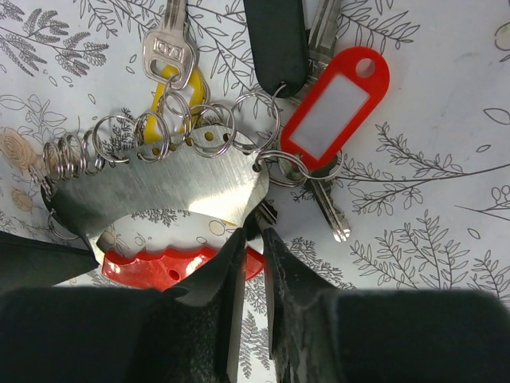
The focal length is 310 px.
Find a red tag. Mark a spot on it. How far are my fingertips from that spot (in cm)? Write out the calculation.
Where the fingertips would meet: at (256, 234), depth: about 14.9 cm
Red tag: at (344, 95), depth: about 11.2 cm
Forward = object depth - fingertip depth = 11.2 - 14.9 = -3.7 cm
Right of the fingertips: about 3.2 cm
Down from the fingertips: about -5.4 cm
Distance = sqrt(forward^2 + right^2 + down^2) = sqrt((-3.7)^2 + 3.2^2 + (-5.4)^2) = 7.3 cm
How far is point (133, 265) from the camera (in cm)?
19.0
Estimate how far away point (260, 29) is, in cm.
11.2
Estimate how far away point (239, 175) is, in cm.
13.9
